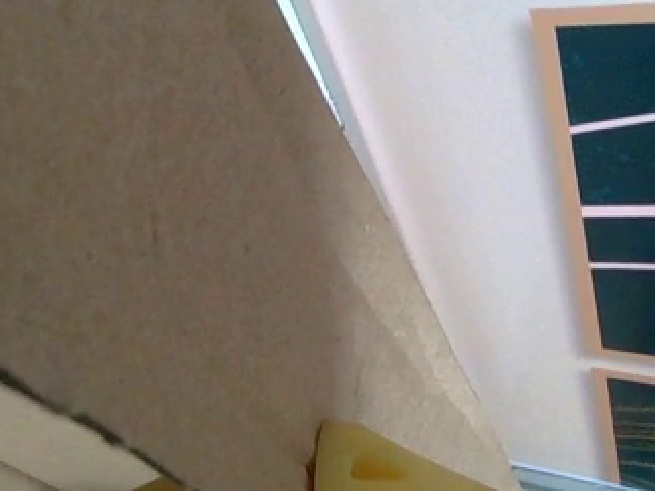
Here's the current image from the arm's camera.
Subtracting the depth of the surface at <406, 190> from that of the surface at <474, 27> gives -12.4 cm.
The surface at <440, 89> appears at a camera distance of 44.7 cm.
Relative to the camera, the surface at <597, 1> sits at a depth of 37.2 cm.
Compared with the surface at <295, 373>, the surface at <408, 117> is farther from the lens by 38.2 cm.
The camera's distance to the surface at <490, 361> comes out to 68.7 cm.
